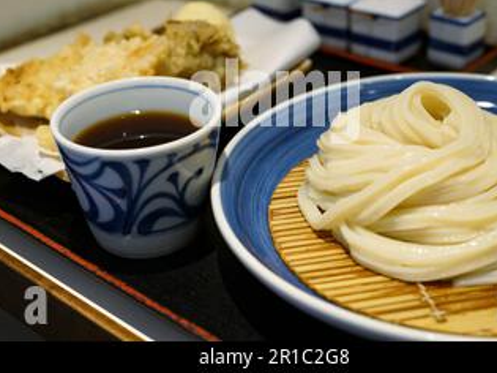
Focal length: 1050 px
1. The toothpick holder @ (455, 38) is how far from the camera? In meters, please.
It's roughly 0.852 m from the lens.
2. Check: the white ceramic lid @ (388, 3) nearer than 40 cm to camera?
No.
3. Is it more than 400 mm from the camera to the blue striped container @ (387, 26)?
Yes.
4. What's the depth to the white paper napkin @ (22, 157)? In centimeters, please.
Somewhere near 72.5 cm.
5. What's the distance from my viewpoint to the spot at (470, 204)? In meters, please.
Close to 0.647 m.
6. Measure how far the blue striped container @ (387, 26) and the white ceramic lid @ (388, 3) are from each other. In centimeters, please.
About 2.6 cm apart.
